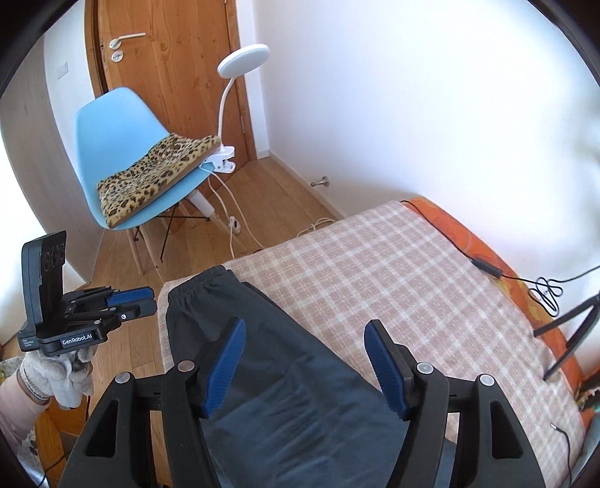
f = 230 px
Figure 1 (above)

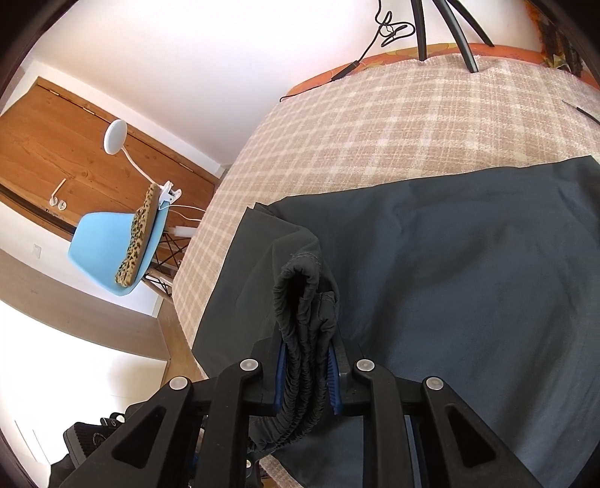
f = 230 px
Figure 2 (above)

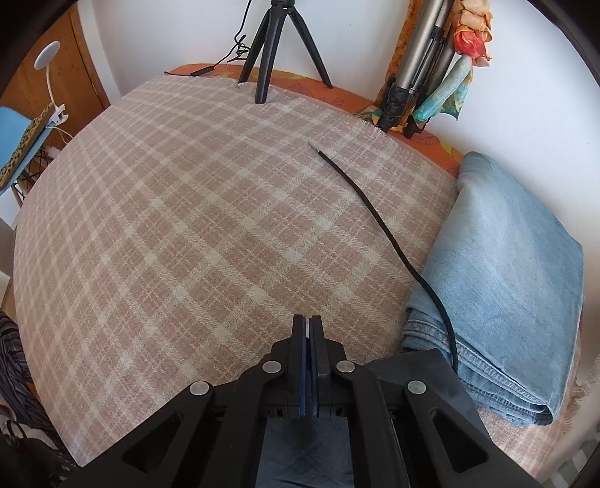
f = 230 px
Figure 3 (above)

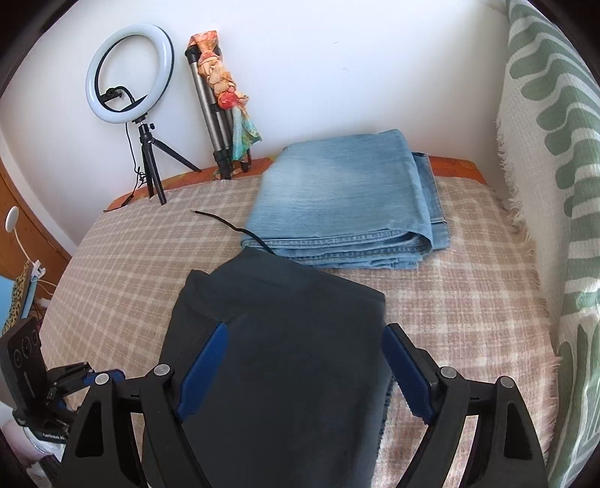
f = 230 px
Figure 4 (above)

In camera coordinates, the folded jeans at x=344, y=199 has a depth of 295 mm.
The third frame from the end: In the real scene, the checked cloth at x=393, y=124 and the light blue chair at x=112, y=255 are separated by 1137 mm, point to point.
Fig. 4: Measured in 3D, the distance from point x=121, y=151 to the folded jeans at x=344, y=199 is 704 mm.
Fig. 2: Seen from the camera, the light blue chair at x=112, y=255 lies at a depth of 794 mm.
